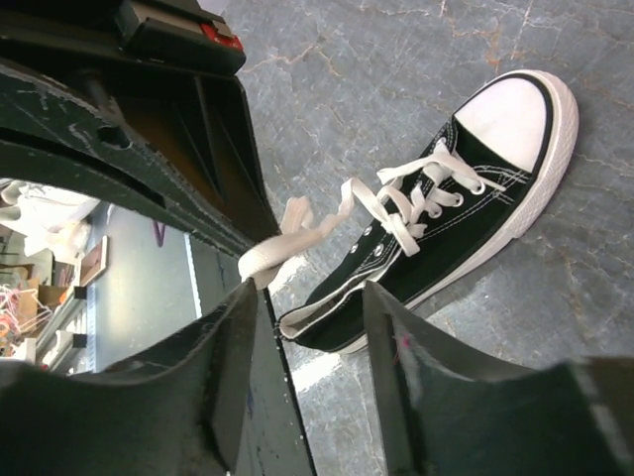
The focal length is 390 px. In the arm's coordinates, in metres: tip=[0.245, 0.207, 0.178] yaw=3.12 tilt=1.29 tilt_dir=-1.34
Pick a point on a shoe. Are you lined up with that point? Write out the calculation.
Shoe: pixel (450, 207)
Going straight down, the gripper lands at: (470, 325)
Offset right in the picture ≈ 0.009 m (as if seen from straight overhead; perspective puts the point's pixel left of the landing spot)
Offset up in the picture ≈ 0.074 m
Picture right, in the arm's axes = (cos(yaw), sin(yaw)) = (cos(3.12), sin(3.12)) = (-1.000, 0.022)
Picture up, in the arm's axes = (-sin(yaw), cos(yaw)) = (-0.022, -1.000)
Move = offset right × picture right + offset up × picture up = 0.009 × (-1.000, 0.022) + 0.074 × (-0.022, -1.000) = (-0.011, -0.074) m
Target = tip + move = (0.245, 0.207) + (-0.011, -0.074) = (0.234, 0.133) m
Distance to move = √((-0.011)² + (-0.074)²) = 0.075 m
Lined up (within 0.02 m)? 0.075 ≥ 0.02, so no
